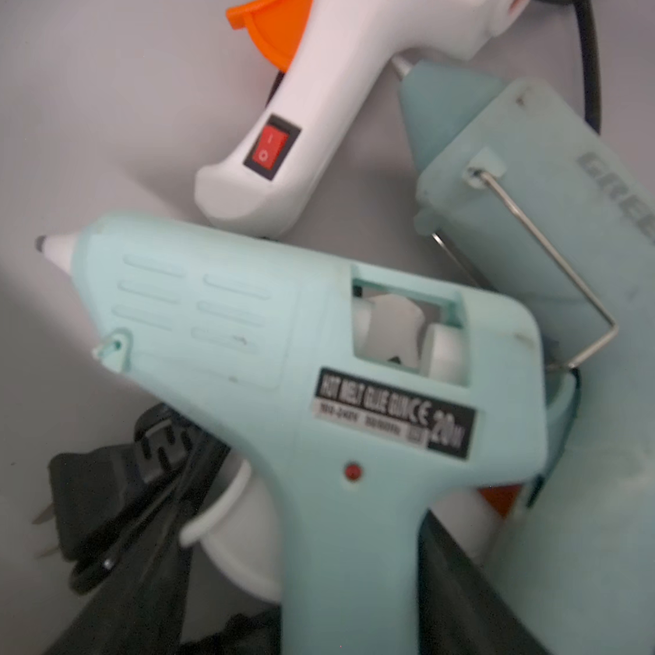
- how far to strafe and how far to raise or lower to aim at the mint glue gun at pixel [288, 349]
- 0.1 centimetres left, then 4.8 centimetres up
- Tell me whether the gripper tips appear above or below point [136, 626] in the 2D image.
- above
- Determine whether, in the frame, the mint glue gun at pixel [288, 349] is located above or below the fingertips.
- above
